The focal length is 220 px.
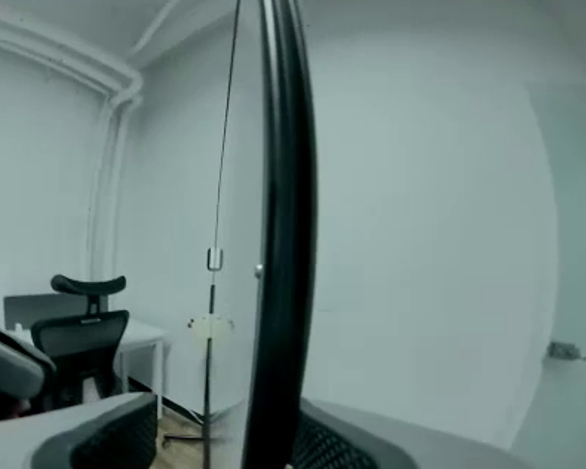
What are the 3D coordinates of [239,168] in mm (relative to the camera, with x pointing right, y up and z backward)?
(-334, 446, -1483)

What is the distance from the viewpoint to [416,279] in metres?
1.14

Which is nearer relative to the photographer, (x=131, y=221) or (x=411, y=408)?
(x=411, y=408)

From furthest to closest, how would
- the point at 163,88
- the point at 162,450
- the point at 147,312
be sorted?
the point at 163,88
the point at 147,312
the point at 162,450

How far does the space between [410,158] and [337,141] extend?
402mm

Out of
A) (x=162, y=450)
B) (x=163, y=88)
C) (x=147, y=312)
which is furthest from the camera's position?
(x=163, y=88)

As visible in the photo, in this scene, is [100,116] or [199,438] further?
[100,116]

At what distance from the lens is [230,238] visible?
55.54 inches

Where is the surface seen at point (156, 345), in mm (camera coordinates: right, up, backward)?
(-941, -765, -1244)

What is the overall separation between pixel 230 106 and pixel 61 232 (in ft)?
5.33

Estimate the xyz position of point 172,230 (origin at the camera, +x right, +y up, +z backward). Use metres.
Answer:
(-0.891, 0.060, -1.546)

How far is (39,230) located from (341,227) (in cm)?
206.9

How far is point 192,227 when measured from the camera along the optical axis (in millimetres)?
1506

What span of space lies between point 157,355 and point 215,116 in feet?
6.07

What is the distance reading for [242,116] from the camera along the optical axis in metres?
1.55

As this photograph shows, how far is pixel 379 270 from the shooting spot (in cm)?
119.2

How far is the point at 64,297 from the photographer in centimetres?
100.6

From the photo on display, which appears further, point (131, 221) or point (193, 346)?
point (131, 221)

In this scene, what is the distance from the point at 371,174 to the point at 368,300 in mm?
665

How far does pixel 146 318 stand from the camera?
4.877 ft

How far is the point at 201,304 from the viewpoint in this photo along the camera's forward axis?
1.39 meters

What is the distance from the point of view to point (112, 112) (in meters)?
1.60

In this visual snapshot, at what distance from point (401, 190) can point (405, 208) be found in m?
0.10
